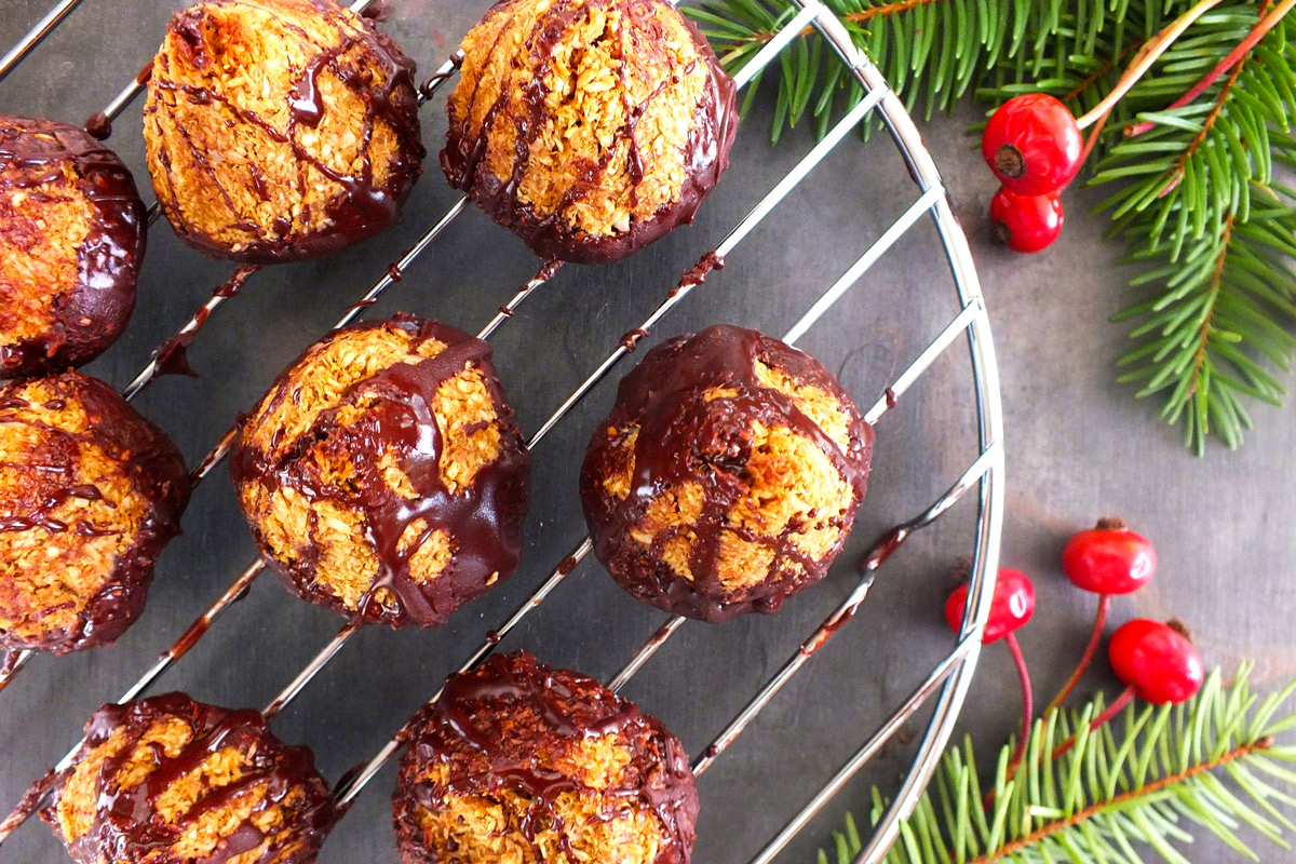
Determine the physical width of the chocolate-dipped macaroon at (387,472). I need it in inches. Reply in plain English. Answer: To grasp the chocolate-dipped macaroon at (387,472), the gripper must open about 1.6 inches.
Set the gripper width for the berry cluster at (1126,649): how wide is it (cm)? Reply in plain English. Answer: To grasp the berry cluster at (1126,649), the gripper must open about 4.3 centimetres.
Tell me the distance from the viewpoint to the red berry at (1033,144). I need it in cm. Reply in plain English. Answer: The range from the camera to the red berry at (1033,144) is 16.3 centimetres.
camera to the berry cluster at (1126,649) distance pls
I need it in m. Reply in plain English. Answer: The berry cluster at (1126,649) has a depth from the camera of 0.183 metres.
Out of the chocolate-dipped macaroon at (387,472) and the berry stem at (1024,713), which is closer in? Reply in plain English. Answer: For the chocolate-dipped macaroon at (387,472) versus the berry stem at (1024,713), closer to the camera is the chocolate-dipped macaroon.
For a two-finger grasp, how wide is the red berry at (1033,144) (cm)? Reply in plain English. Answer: The width of the red berry at (1033,144) is 1.5 centimetres.
